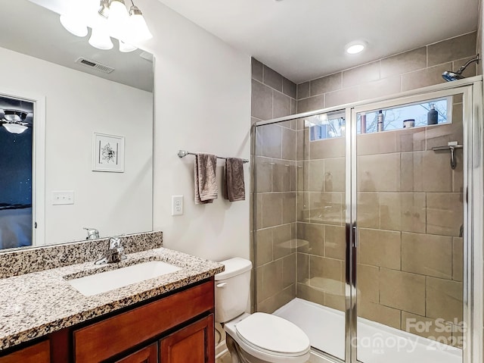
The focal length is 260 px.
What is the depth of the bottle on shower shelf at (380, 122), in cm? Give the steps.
Endpoints: (380, 109), (380, 131)
Real span ≈ 17.1 cm
Apparent span = 131 - 109 = 22 px
Depth = focal length · real span / apparent span = 260 · 17.1 / 22 = 202.1 cm
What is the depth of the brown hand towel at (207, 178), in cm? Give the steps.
Endpoints: (205, 153), (205, 203)
Real span ≈ 33.8 cm
Apparent span = 203 - 153 = 50 px
Depth = focal length · real span / apparent span = 260 · 33.8 / 50 = 175.8 cm
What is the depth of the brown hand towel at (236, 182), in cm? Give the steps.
Endpoints: (234, 157), (234, 201)
Real span ≈ 33.6 cm
Apparent span = 201 - 157 = 44 px
Depth = focal length · real span / apparent span = 260 · 33.6 / 44 = 198.5 cm
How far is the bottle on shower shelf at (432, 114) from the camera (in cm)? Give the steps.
Endpoints: (432, 104), (432, 125)
Real span ≈ 14.3 cm
Apparent span = 125 - 104 = 21 px
Depth = focal length · real span / apparent span = 260 · 14.3 / 21 = 177.0 cm
